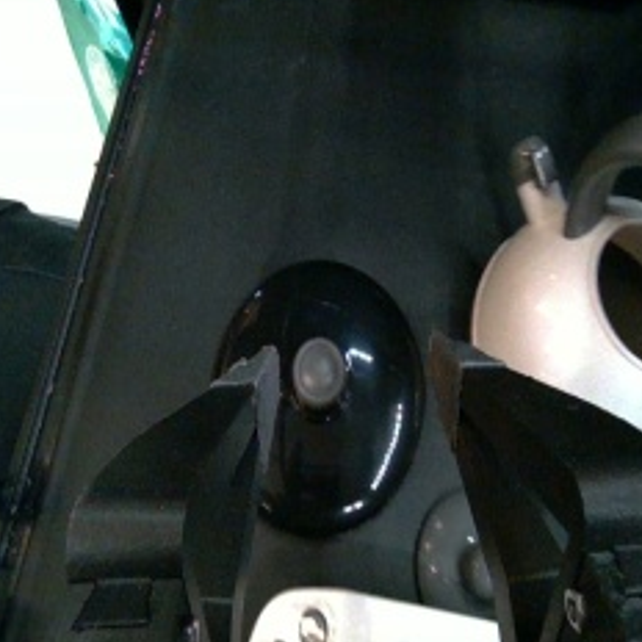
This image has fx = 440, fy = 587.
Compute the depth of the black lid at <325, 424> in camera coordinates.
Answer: Approx. 0.236m
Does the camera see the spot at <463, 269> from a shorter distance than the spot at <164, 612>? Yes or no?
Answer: No
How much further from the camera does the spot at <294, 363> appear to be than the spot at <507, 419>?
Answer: Approx. 0.139m
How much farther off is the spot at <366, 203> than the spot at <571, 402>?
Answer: Approx. 0.209m
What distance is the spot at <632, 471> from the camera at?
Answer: Approx. 0.071m
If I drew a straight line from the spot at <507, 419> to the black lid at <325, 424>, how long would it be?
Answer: Approx. 0.151m
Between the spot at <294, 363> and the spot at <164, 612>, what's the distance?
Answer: Approx. 0.165m
